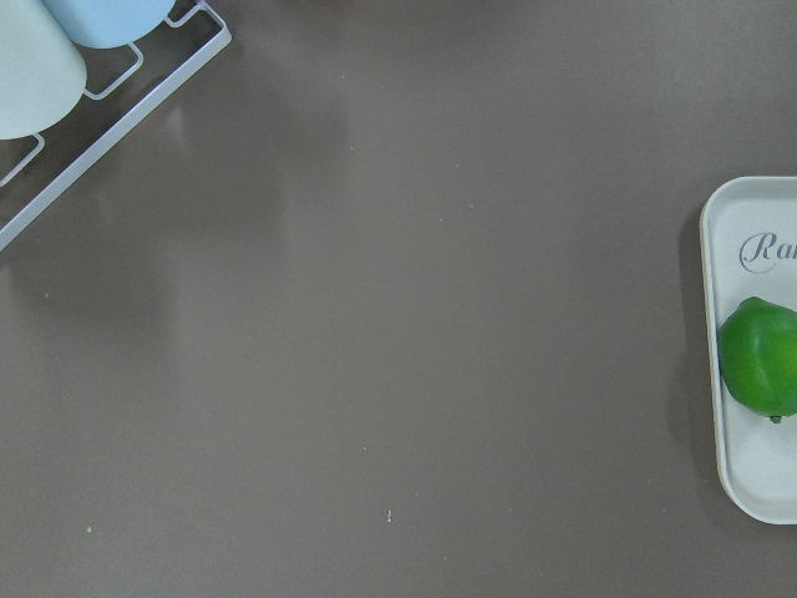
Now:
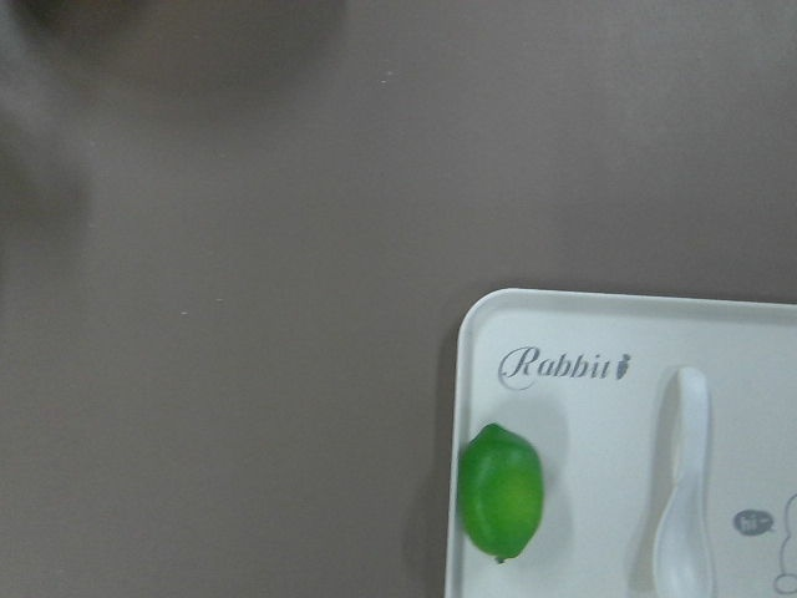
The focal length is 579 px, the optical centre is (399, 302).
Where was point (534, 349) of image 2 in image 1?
[771, 234]
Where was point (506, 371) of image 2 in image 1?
[746, 256]
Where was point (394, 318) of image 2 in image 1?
[632, 213]
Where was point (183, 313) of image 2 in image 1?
[440, 222]
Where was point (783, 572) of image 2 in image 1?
out of view
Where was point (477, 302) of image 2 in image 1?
[715, 191]
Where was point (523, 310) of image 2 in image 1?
[756, 198]
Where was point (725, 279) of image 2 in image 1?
out of view
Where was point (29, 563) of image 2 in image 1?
[332, 449]
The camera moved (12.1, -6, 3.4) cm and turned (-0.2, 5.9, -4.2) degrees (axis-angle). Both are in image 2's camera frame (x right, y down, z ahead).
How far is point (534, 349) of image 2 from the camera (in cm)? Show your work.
Same point in image 1: (771, 234)
Lens distortion: small
Corrected for the turn = (771, 234) rotated by (0.2, -5.9, 4.2) degrees = (696, 260)
Shift in x = 696 − 534 = 162 px
Pixels from centre = 696 − 399 = 297 px
Depth = (focal length × move right − pixels from centre × move ahead) ÷ shift = (579 × 12.1 − 297 × 3.4) ÷ 162 = (7005.9 − 1009.8) ÷ 162 = 5996.1 ÷ 162 = 37.0 cm
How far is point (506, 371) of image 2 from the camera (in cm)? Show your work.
Same point in image 1: (746, 256)
Lens distortion: small
Corrected for the turn = (746, 256) rotated by (0.2, -5.9, 4.2) degrees = (672, 279)
Shift in x = 672 − 506 = 166 px
Pixels from centre = 672 − 399 = 273 px
Depth = (focal length × move right − pixels from centre × move ahead) ÷ shift = (579 × 12.1 − 273 × 3.4) ÷ 166 = (7005.9 − 928.2) ÷ 166 = 6077.7 ÷ 166 = 36.6 cm
